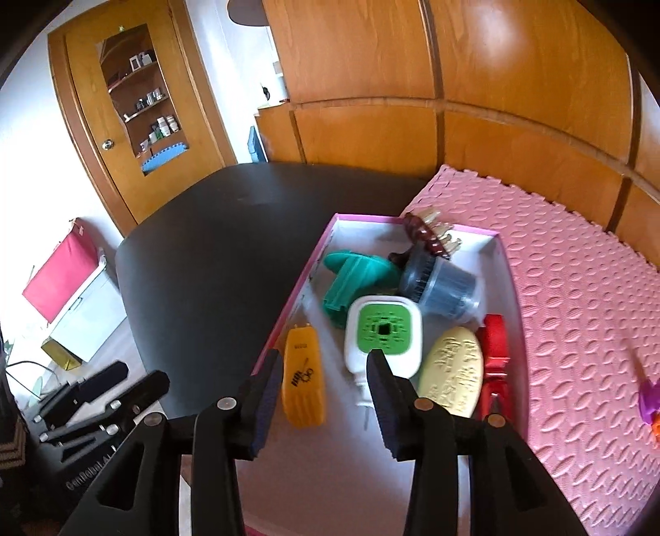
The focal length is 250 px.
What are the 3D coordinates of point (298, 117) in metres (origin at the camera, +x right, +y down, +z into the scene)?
(-0.069, -0.444, 0.552)

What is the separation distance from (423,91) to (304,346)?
47.1 cm

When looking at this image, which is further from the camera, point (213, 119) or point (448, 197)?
point (213, 119)

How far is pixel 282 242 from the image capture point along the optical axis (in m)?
0.376

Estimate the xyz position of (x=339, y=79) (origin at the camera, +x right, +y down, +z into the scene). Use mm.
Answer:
(32, -445, 408)

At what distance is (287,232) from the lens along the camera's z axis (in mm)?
394

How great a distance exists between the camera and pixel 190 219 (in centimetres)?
54.6

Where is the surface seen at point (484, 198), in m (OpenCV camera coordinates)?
(0.246, -0.138, 0.319)

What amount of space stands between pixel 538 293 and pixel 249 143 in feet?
3.108

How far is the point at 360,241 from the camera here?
280mm

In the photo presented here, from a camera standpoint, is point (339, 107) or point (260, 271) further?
point (339, 107)

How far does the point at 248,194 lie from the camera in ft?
1.822

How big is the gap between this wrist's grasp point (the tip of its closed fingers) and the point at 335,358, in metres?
0.069

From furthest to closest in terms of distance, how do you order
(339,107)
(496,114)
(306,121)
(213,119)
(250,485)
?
(213,119) > (306,121) > (339,107) > (496,114) > (250,485)

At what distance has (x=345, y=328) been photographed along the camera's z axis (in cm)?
20.9

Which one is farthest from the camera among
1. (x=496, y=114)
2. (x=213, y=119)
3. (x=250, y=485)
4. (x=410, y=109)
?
(x=213, y=119)

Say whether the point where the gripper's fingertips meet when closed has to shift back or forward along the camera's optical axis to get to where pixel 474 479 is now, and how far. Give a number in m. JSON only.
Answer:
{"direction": "back", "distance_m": 0.080}

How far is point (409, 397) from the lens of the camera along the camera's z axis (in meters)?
0.081

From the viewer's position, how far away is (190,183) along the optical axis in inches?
61.90

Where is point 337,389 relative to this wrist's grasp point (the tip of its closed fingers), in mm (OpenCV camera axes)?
(8, 39, 49)

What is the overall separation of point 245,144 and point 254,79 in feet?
1.881

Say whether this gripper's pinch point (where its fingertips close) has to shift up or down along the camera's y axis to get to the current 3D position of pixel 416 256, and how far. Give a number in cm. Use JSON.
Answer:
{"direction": "up", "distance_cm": 6.0}

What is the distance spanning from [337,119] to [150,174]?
1.511 metres

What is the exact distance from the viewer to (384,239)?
27.5cm

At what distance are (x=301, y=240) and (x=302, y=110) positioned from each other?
1.358 feet

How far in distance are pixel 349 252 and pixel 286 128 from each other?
583 mm

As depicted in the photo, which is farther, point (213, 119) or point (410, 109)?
point (213, 119)
